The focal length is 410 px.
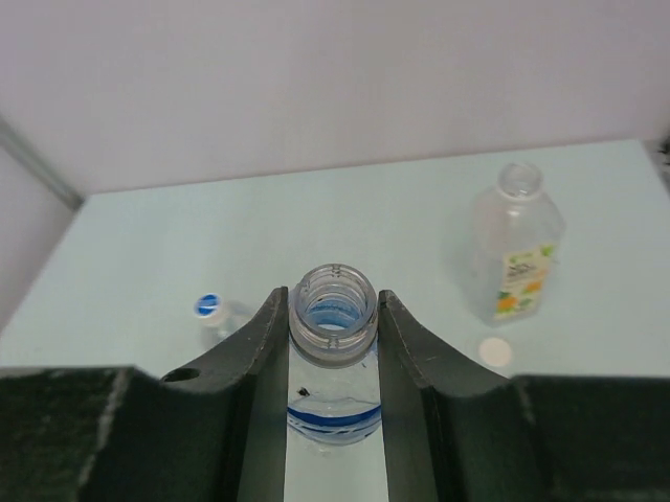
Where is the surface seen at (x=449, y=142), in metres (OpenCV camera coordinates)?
(0.196, -0.197, 0.726)

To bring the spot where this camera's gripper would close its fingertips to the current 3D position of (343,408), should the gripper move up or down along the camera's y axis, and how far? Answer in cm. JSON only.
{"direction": "down", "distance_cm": 4.0}

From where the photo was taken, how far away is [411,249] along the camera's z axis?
0.626 meters

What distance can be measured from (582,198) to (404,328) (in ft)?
2.048

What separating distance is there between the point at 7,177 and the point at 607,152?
110.0 centimetres

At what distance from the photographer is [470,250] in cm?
59.8

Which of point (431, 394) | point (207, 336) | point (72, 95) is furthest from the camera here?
point (72, 95)

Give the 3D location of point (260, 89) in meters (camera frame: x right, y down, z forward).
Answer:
(-0.132, -0.272, 0.675)

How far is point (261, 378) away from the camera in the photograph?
8.3 centimetres

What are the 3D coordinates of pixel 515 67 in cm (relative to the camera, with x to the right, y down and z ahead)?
(26.2, -27.8, 60.4)

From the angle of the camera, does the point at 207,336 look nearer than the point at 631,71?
Yes

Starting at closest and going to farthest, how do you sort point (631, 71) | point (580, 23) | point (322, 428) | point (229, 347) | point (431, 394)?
point (431, 394)
point (229, 347)
point (322, 428)
point (580, 23)
point (631, 71)

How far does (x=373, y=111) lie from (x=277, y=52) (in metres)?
0.178

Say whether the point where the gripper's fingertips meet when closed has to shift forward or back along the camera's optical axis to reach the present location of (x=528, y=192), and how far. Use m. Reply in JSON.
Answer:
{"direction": "forward", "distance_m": 0.222}

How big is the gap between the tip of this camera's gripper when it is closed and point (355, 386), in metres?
0.032

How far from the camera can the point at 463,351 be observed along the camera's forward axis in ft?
1.683

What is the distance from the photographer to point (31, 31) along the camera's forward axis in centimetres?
63.0

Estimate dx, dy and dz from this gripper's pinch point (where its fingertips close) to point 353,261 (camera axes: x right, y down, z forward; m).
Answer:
(0.022, -0.004, 0.486)

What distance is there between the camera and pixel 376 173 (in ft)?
2.442

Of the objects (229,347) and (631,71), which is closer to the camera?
(229,347)

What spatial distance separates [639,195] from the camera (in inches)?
23.35

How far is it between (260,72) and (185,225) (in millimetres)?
314

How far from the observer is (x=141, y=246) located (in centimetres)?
76.8

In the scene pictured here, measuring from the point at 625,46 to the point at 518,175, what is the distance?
14.55 inches

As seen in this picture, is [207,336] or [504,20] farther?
[504,20]

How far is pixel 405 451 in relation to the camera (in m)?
0.089

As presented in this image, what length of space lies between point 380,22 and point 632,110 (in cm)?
42.4
